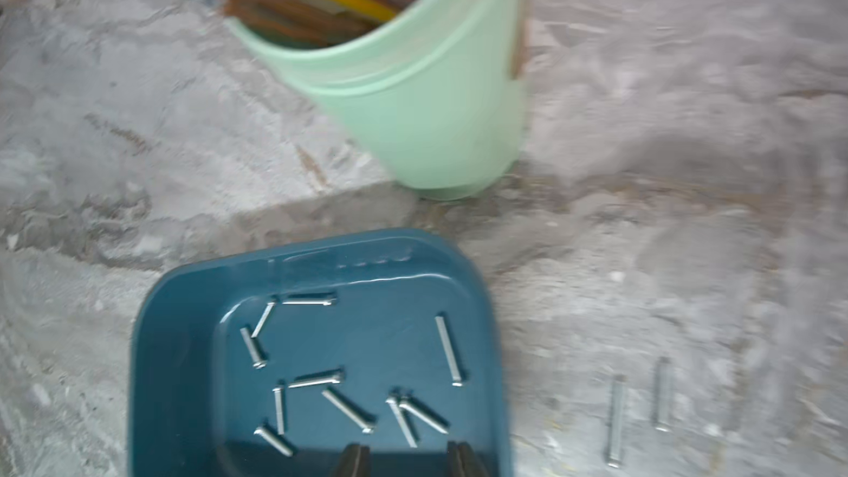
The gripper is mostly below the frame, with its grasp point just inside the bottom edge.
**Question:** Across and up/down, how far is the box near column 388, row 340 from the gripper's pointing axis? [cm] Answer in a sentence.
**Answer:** Move the gripper 1.8 cm to the left and 7.7 cm down.

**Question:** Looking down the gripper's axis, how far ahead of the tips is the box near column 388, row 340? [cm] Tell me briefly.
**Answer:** About 14.1 cm, forward only.

